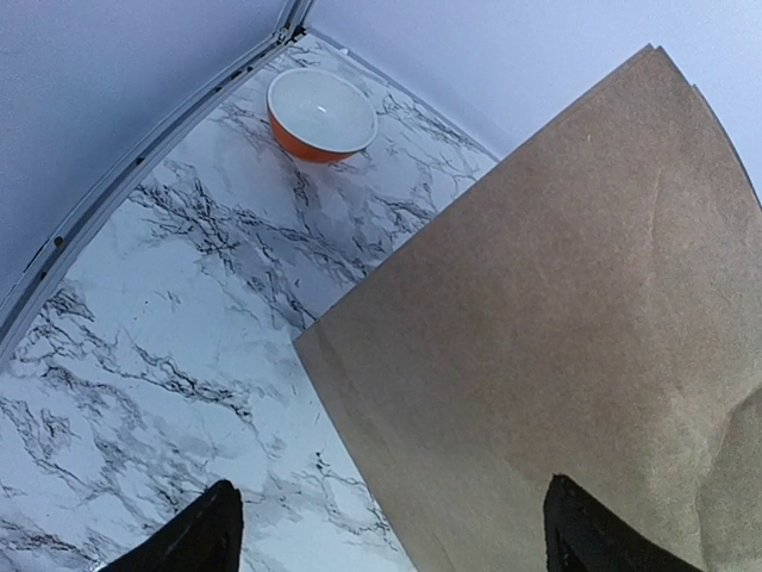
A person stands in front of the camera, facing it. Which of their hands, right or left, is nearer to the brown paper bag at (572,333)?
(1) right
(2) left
(2) left

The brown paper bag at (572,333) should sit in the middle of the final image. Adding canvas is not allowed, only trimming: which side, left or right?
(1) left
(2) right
(1) left

